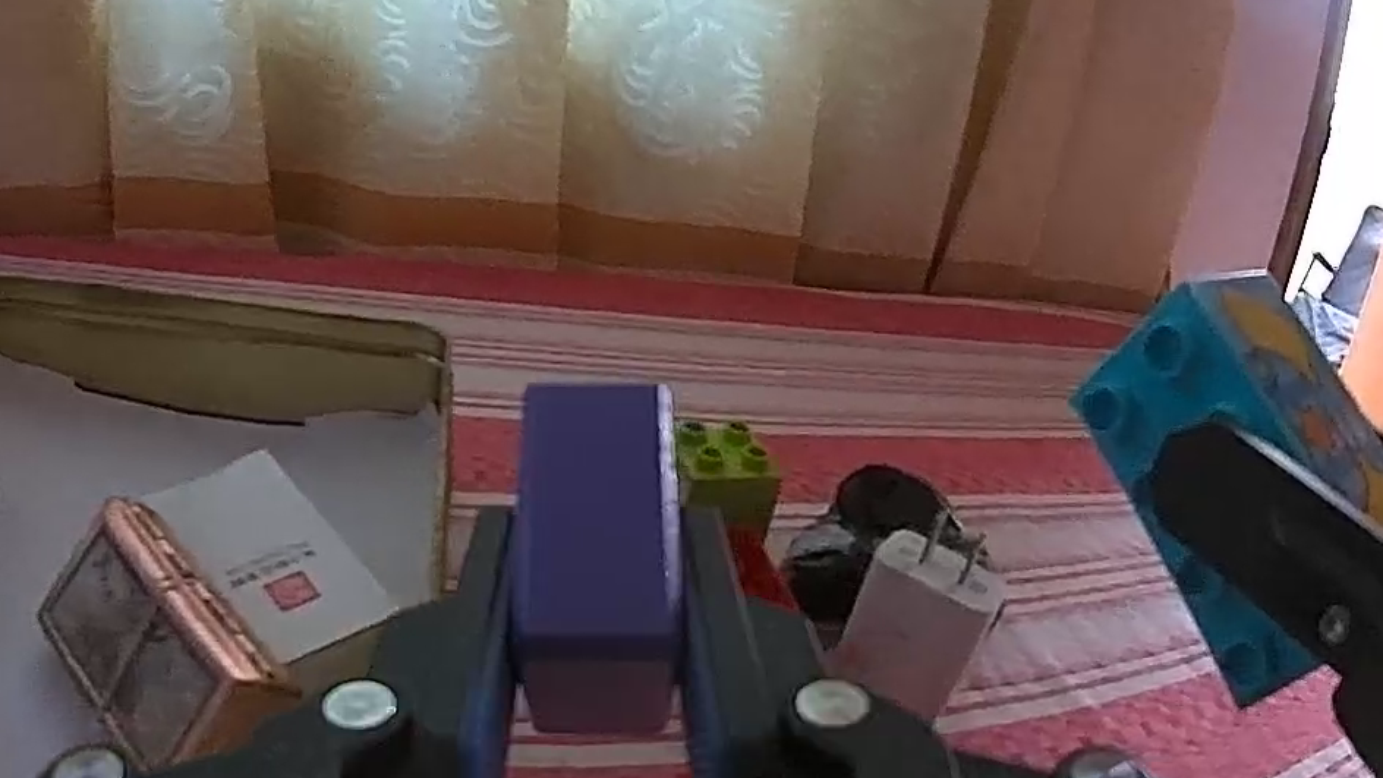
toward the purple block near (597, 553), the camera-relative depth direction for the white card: closer
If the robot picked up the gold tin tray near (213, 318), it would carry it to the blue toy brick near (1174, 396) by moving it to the right in the frame.
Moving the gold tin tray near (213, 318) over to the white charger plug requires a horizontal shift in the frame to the right.
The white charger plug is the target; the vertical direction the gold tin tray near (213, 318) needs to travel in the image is down.
